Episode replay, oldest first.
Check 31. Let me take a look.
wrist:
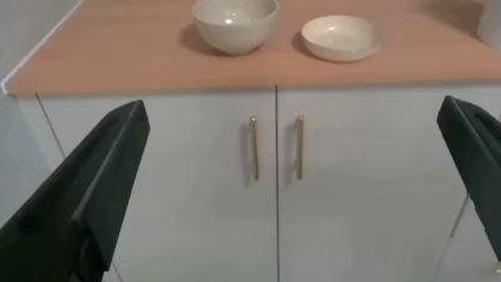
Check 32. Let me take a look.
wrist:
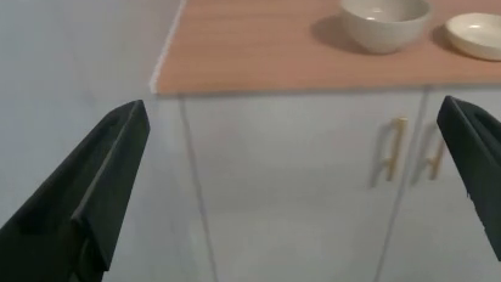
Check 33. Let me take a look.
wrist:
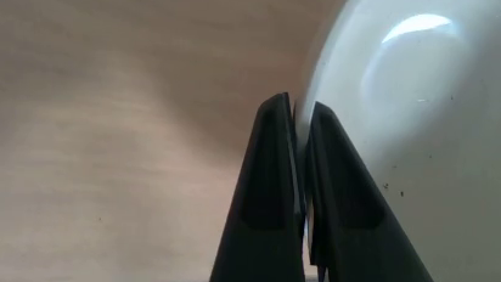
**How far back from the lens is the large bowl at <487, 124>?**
155mm.

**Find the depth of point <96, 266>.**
142mm.

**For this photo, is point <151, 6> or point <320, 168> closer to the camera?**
Point <320, 168>.

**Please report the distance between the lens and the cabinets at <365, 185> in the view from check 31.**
776mm.

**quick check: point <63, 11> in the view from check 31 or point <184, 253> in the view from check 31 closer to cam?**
Point <63, 11> in the view from check 31.

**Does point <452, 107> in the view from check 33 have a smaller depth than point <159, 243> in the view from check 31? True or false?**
True.

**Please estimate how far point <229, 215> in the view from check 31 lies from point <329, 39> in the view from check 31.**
411mm.

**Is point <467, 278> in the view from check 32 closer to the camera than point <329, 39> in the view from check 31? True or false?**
False.

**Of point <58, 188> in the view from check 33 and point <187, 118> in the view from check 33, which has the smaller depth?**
Point <58, 188> in the view from check 33.

